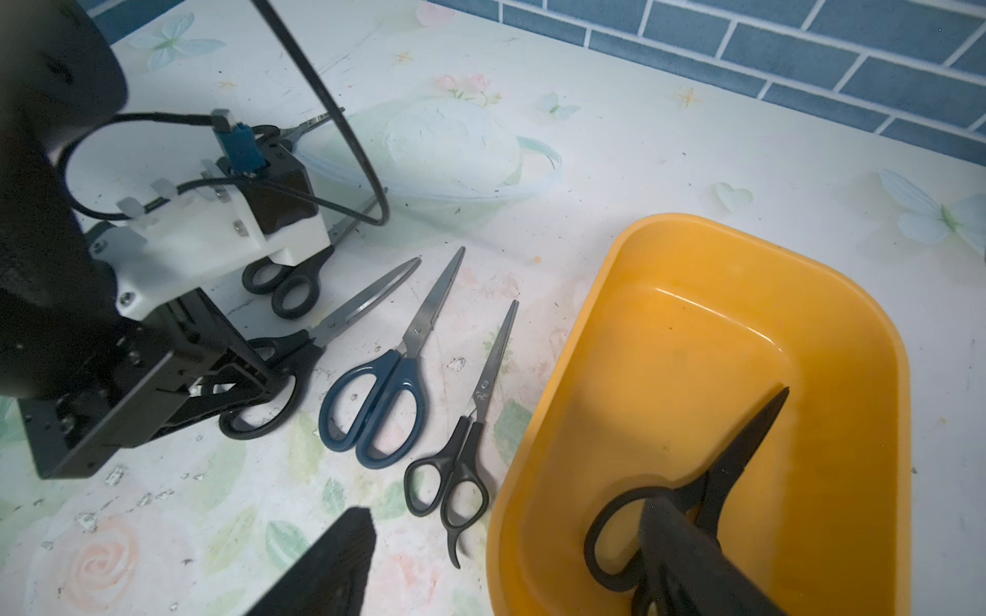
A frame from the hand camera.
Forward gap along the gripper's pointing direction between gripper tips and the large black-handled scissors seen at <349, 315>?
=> 0.178 m.
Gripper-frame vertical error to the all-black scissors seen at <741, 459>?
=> Down by 0.083 m.
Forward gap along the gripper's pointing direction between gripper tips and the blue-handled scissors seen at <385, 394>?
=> 0.125 m.
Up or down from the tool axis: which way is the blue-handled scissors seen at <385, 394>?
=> Down.
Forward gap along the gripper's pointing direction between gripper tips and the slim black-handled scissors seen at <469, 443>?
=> 0.106 m.
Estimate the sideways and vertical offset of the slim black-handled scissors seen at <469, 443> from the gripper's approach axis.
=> Left by 0.019 m, down by 0.082 m.
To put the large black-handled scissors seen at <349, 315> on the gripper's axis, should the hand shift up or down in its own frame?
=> Down.
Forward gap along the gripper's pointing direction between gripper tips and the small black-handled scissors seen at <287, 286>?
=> 0.195 m.
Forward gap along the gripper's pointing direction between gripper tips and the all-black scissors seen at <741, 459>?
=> 0.095 m.
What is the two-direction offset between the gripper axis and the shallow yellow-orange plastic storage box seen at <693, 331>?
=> Right by 0.146 m, down by 0.037 m.
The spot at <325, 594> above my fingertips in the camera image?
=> No.
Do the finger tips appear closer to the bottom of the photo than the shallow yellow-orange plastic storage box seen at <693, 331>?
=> Yes.
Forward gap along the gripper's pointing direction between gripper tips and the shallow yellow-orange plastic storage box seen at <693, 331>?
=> 0.168 m.
